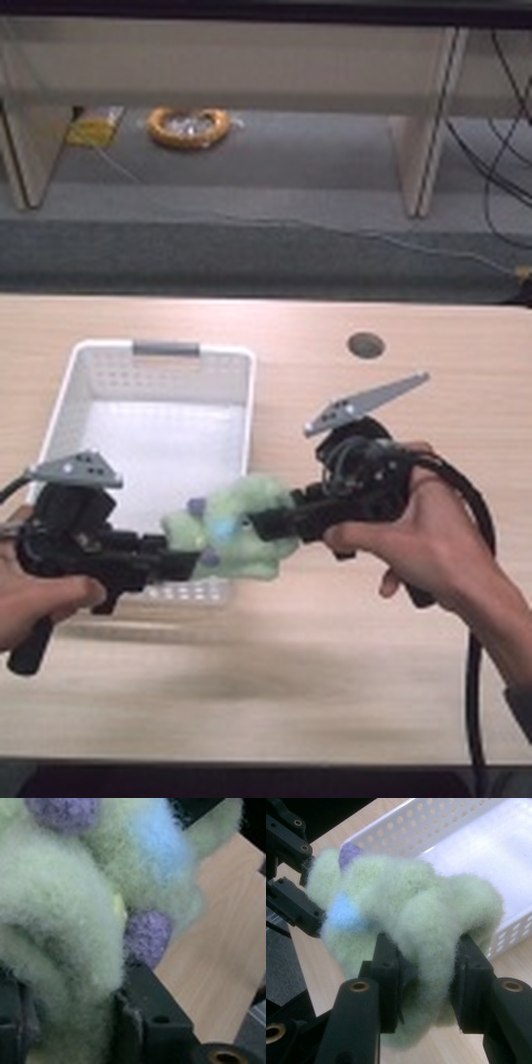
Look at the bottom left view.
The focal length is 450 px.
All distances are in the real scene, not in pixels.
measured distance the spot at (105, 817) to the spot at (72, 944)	3 cm
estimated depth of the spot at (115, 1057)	9 cm
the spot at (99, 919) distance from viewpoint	8 cm
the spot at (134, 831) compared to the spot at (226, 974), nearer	the spot at (134, 831)
